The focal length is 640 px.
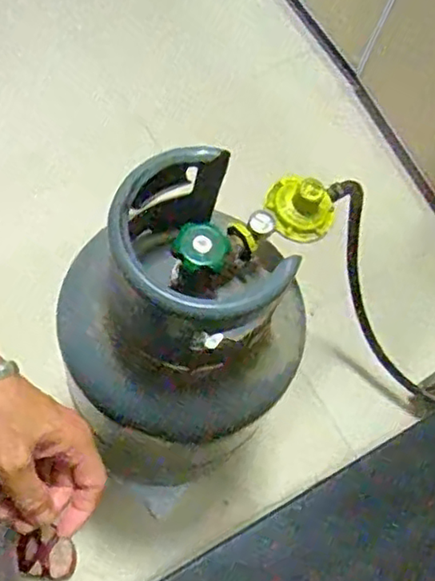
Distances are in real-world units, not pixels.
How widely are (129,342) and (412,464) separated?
0.359 meters

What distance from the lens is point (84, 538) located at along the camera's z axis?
3.541 feet

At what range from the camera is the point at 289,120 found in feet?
4.622

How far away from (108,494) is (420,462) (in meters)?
0.741

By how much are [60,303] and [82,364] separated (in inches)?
3.04

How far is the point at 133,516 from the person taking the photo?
1.094 metres

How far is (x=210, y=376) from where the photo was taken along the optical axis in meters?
0.710

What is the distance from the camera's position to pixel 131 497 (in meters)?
1.102

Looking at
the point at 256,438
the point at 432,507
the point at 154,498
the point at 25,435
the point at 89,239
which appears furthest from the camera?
the point at 256,438

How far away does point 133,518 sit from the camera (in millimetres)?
1093

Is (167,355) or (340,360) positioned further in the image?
(340,360)

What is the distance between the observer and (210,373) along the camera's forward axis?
70.9 cm

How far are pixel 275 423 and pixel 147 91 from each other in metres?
0.838

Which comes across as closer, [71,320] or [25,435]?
[25,435]

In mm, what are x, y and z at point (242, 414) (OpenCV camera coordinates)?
(29, 145, 732)

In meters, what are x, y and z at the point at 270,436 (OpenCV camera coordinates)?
(0.106, 0.293, 1.263)

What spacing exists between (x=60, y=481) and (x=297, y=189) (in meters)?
0.419

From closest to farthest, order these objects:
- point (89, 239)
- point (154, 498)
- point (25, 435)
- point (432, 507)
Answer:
point (25, 435) < point (432, 507) < point (89, 239) < point (154, 498)

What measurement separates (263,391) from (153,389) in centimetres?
12.9

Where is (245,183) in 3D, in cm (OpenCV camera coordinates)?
(6.7, -25.1, 155.1)

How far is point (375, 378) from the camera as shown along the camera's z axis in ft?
4.281

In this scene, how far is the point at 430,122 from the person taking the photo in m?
1.290

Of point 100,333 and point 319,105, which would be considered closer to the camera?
point 100,333
